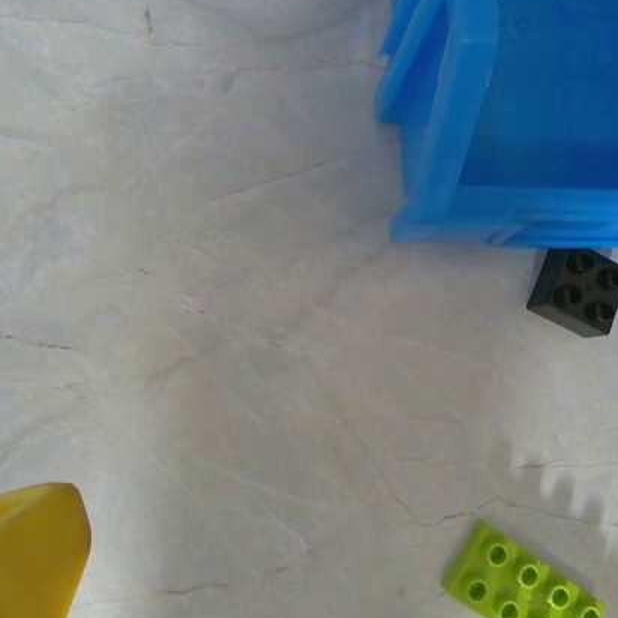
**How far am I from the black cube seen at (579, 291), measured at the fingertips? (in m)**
Approximately 0.182 m.

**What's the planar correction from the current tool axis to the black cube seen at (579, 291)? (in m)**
Move 0.086 m to the right and 0.037 m down.

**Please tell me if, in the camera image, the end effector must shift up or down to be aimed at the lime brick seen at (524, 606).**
Nudge it down.

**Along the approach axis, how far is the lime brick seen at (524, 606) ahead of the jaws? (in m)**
Close to 0.088 m.

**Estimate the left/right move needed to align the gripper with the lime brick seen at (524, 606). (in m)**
Looks like 0.059 m to the right.

